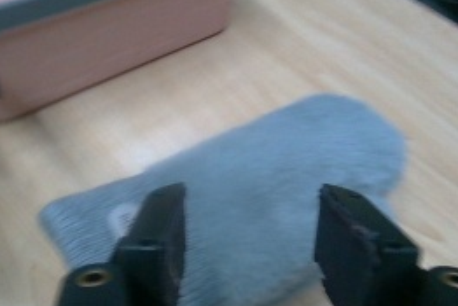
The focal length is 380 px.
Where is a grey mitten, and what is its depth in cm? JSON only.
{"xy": [254, 172], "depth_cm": 19.8}
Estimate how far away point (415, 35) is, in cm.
39.5
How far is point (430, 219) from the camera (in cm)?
27.1
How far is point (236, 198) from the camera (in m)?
0.190
